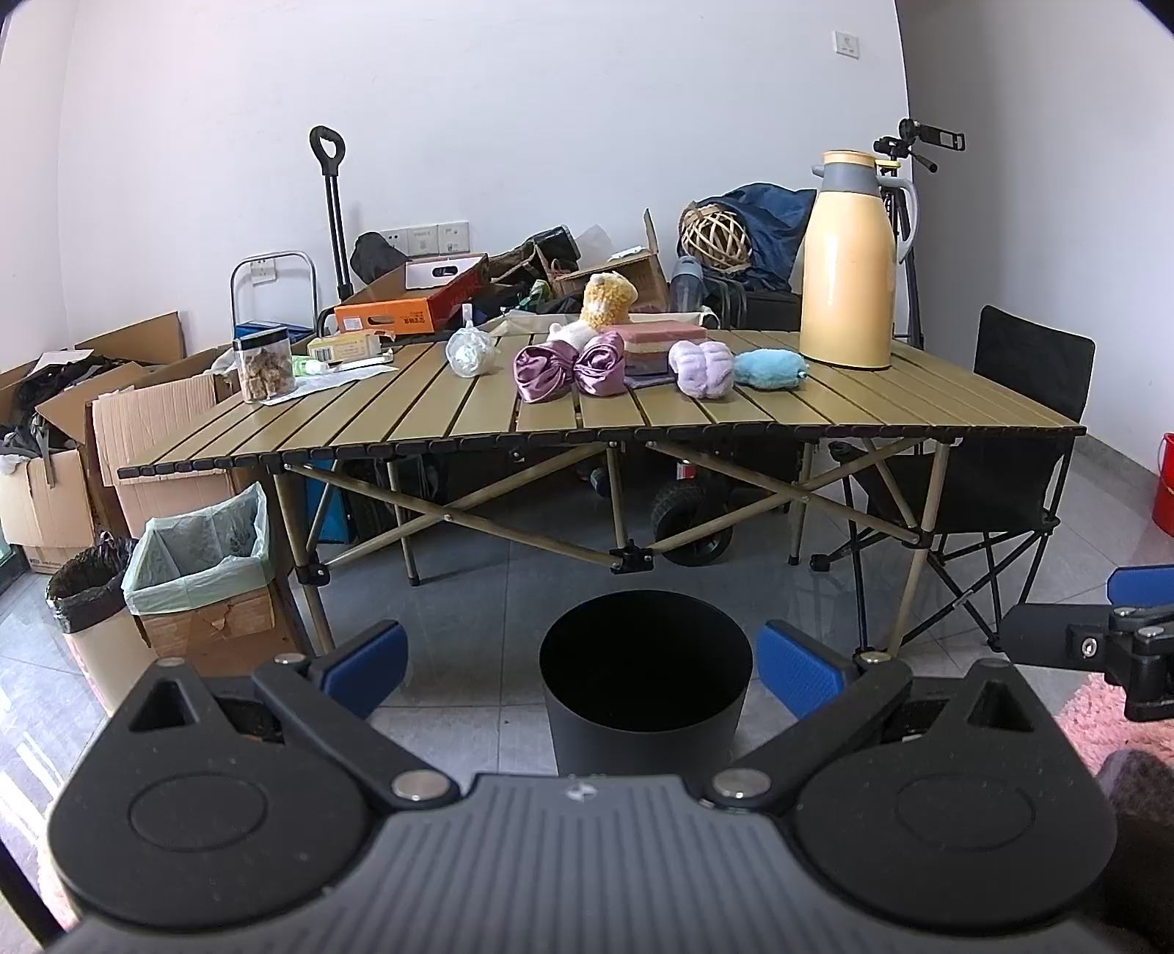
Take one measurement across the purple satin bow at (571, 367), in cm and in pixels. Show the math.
Real size ≈ 11.2 cm
Edges: (514, 373), (623, 362)
Apparent size = √((623 - 514)² + (373 - 362)²) = 110 px
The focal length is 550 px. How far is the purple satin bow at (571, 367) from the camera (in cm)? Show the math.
Distance from the camera = focal length × real size / apparent size = 550 × 11.2 / 110 = 56.0 cm
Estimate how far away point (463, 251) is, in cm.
138.9
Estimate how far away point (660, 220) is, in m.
1.379
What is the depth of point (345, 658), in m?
0.104
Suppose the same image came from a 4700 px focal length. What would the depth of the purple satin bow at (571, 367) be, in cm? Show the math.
Distance from the camera = focal length × real size / apparent size = 4700 × 11.2 / 110 = 478.5 cm
